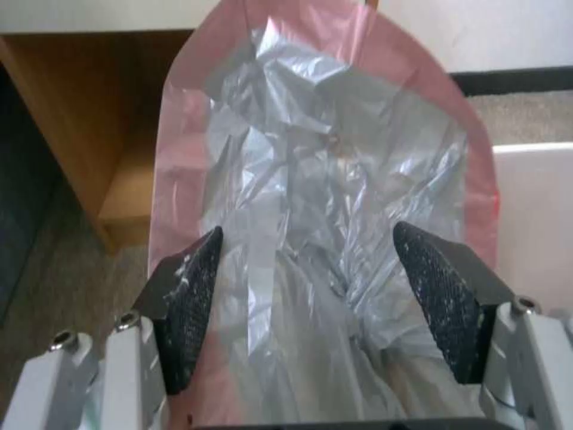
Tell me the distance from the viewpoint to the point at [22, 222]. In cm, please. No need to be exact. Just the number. 45
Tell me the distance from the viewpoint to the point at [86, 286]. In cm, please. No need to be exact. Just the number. 45
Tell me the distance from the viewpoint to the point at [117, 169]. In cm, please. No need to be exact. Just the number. 49
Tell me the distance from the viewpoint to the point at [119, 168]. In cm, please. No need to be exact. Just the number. 49
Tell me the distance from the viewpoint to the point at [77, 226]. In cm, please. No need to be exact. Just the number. 50
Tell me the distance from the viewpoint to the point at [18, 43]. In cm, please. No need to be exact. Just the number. 30
